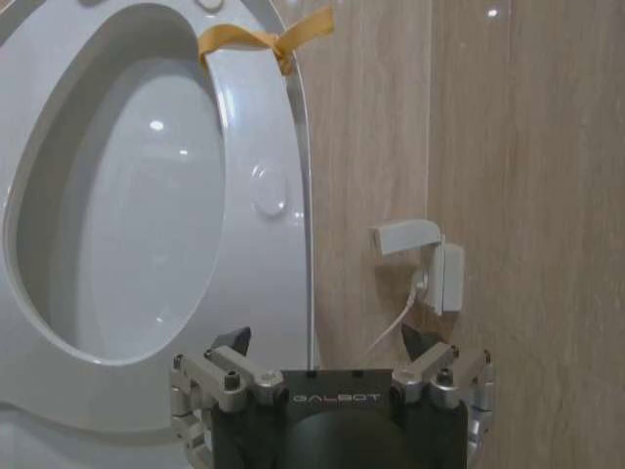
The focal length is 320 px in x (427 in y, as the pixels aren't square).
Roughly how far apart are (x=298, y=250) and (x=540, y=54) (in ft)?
1.27

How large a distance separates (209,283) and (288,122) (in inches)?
5.75

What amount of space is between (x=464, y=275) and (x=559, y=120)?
0.26 metres

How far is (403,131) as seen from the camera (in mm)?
642

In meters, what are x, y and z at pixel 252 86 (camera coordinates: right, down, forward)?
(-0.070, -0.126, 0.339)

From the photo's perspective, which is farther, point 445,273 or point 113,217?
point 445,273

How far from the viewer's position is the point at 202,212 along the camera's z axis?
14.43 inches

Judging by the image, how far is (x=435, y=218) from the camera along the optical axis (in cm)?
64.5

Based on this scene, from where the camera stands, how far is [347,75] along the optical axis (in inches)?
25.26

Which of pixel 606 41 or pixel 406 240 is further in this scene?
pixel 406 240

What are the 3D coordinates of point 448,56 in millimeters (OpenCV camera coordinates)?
(271, -289, 652)

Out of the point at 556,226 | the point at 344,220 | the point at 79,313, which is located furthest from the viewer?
the point at 344,220

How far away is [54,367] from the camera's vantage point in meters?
0.28

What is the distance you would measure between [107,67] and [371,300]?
19.37 inches

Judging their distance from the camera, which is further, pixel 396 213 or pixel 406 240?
pixel 396 213

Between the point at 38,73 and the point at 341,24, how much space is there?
0.51 metres

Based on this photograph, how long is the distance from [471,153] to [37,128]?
62.6 cm

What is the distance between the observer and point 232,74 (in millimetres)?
342

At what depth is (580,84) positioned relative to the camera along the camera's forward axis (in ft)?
1.19

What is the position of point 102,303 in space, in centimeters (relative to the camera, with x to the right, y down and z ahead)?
(-22.5, 4.8, 32.6)

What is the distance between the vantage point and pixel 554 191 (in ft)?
1.31

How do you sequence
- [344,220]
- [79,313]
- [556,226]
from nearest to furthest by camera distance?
1. [79,313]
2. [556,226]
3. [344,220]

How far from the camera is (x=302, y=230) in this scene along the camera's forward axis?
303 millimetres
